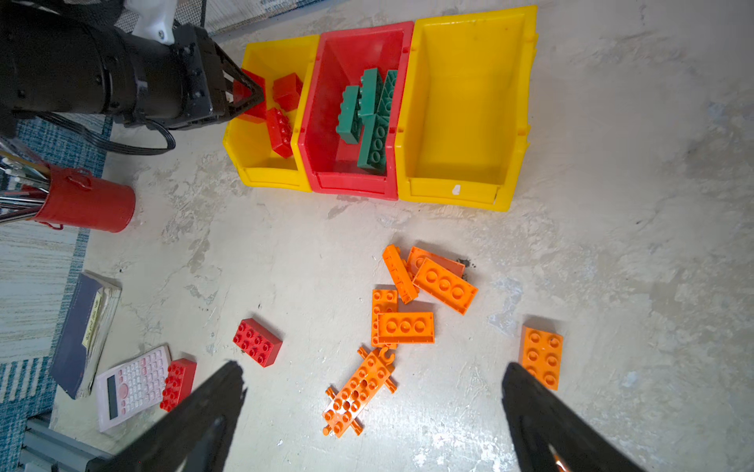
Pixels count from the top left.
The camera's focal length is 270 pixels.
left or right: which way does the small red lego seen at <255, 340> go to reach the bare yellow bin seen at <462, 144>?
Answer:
right
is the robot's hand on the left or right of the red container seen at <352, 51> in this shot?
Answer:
right
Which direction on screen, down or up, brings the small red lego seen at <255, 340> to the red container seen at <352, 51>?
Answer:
up
